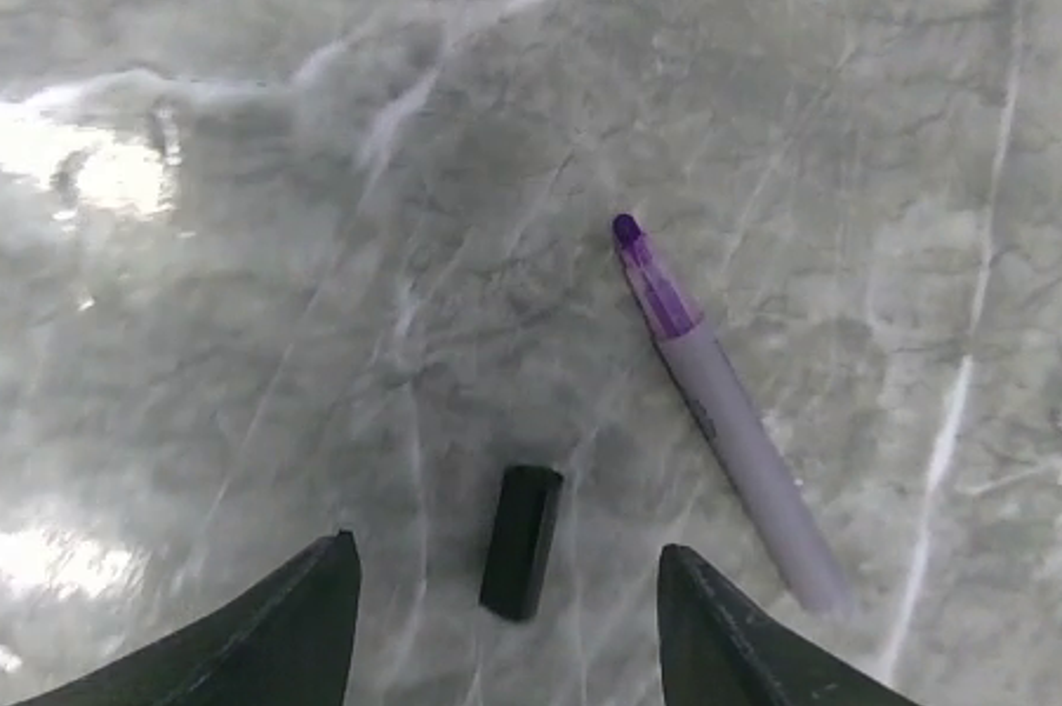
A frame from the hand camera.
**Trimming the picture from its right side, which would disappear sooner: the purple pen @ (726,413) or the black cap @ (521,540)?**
The purple pen

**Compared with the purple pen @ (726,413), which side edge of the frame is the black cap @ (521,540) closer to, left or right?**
Left

